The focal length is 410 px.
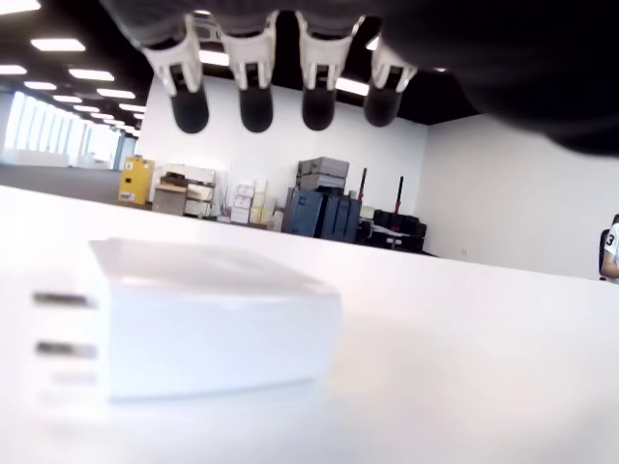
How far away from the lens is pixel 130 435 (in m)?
0.072

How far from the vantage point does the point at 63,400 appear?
76mm

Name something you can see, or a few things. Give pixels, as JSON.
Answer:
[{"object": "white block-shaped charger", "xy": [204, 330]}]
